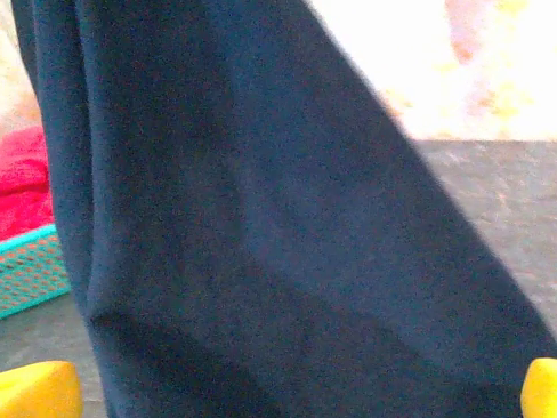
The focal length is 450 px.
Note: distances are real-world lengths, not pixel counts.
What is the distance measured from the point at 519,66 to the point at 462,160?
0.392ft

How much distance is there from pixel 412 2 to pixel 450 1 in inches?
1.59

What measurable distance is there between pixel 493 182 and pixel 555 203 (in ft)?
0.22

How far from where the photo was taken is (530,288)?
36.2 cm

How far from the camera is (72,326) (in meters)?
0.47

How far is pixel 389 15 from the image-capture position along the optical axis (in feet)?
1.67

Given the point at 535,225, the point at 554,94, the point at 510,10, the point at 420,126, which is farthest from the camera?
the point at 420,126

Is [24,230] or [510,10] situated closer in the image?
[510,10]

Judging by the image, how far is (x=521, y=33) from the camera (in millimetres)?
466

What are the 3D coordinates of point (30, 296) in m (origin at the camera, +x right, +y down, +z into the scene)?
(-0.268, 0.095, 0.491)

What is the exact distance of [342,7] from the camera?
523 mm

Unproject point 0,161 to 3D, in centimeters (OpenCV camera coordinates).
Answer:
(-33.8, -5.8, 55.5)

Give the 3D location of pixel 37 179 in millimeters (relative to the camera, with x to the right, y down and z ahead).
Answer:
(-295, -36, 557)

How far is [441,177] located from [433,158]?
41mm

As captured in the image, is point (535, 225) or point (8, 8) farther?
point (8, 8)

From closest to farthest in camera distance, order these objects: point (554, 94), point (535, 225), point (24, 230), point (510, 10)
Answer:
point (535, 225), point (510, 10), point (554, 94), point (24, 230)

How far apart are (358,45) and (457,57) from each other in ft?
0.39

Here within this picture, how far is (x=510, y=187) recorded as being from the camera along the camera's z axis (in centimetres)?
45.9

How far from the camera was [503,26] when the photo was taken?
469 millimetres

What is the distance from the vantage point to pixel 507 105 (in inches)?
20.41

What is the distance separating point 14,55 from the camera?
739 millimetres

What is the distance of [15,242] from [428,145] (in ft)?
1.52
